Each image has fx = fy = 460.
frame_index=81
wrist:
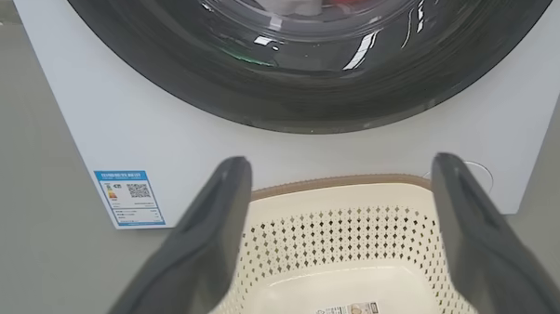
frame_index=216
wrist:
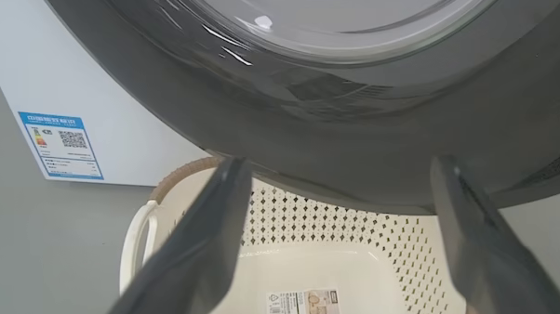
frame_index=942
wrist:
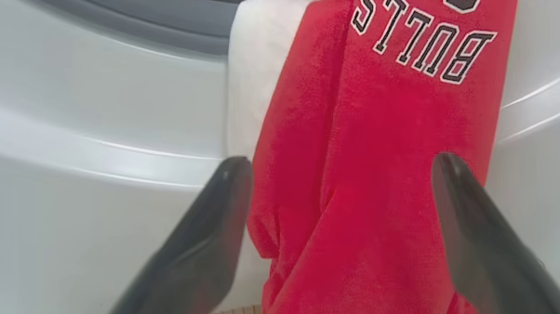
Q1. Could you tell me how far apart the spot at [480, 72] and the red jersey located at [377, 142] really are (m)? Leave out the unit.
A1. 0.054

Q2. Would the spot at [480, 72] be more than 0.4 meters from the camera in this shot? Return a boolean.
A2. False

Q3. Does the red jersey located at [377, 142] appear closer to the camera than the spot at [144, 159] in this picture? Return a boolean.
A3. True

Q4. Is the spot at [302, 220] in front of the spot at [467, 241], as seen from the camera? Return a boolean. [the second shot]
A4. False

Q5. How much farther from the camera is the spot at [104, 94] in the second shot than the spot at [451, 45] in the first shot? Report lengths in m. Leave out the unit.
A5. 0.072

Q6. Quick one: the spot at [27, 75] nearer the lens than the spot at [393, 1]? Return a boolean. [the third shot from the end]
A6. False

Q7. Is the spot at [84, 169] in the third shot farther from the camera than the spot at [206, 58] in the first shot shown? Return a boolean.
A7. False

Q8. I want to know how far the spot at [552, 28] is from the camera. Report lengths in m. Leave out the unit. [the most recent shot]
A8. 0.202

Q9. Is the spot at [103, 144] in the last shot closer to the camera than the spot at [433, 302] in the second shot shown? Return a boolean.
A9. True

